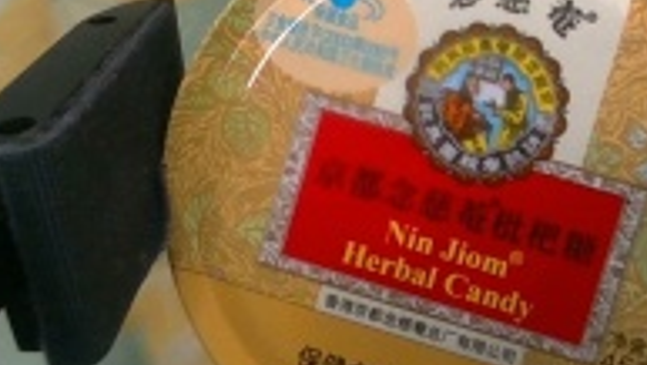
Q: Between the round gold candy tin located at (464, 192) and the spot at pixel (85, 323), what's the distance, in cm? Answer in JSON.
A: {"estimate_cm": 4.0}
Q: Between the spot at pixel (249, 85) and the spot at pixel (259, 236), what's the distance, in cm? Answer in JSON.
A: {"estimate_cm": 1.6}
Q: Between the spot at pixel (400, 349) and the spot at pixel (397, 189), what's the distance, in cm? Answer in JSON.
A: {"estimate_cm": 1.7}
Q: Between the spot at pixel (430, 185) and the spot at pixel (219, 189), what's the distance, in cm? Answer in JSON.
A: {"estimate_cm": 2.3}
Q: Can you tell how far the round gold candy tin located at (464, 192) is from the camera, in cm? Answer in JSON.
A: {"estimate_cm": 7.5}
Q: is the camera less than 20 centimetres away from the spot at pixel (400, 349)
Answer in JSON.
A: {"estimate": true}
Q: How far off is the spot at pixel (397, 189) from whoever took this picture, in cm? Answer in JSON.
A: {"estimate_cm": 7.7}
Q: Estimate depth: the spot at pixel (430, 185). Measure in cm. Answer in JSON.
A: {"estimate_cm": 7.6}
